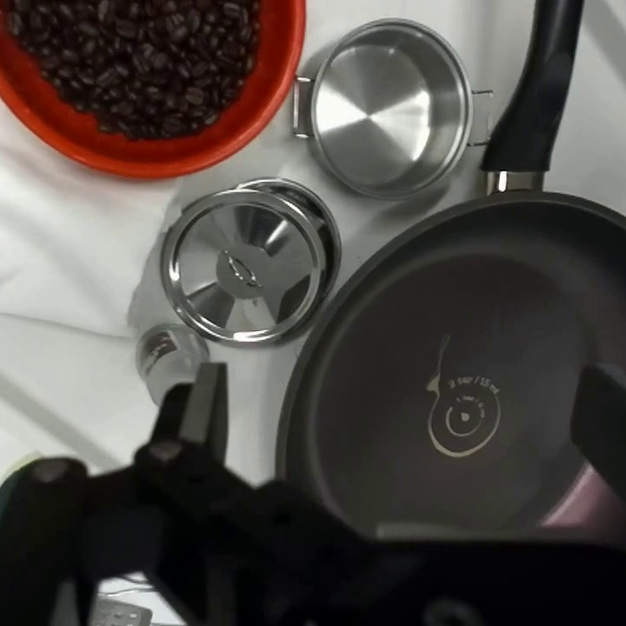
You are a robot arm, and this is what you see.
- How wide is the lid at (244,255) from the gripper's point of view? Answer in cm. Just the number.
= 9.9
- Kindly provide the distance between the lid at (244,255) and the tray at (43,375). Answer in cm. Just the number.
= 14.0
